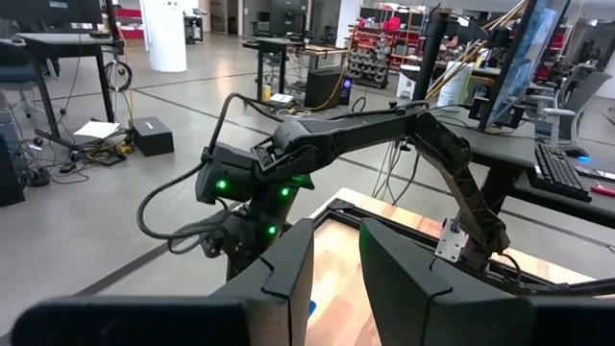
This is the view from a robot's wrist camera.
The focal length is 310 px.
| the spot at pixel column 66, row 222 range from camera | 2.04 m. |
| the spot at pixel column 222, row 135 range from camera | 3.56 m. |
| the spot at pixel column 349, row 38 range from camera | 5.32 m. |
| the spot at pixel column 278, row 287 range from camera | 0.06 m. |
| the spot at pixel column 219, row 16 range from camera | 6.32 m. |
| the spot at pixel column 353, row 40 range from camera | 5.44 m. |
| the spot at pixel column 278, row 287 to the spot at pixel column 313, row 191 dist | 2.60 m. |
